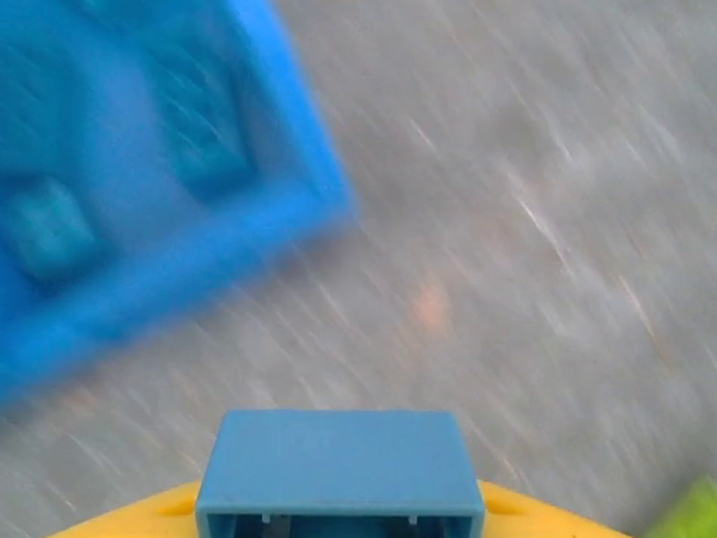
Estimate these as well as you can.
If you measured from the camera, would the held light blue brick @ (338, 488) or the spot at pixel (511, 441) be closer? Answer in a sentence.
The held light blue brick @ (338, 488) is closer to the camera.
What's the camera depth reading for the sorted light blue bricks @ (50, 225), in millimeters? Tell me briefly.
About 263 mm.
What is the true 3D distance from the sorted light blue bricks @ (50, 225) to the held light blue brick @ (338, 488), in millimeters? Tell me briefly.
Best guess: 242 mm.
What's the distance from my viewpoint to the spot at pixel (423, 129), in millimeters? Answer in a sentence.
That's 281 mm.
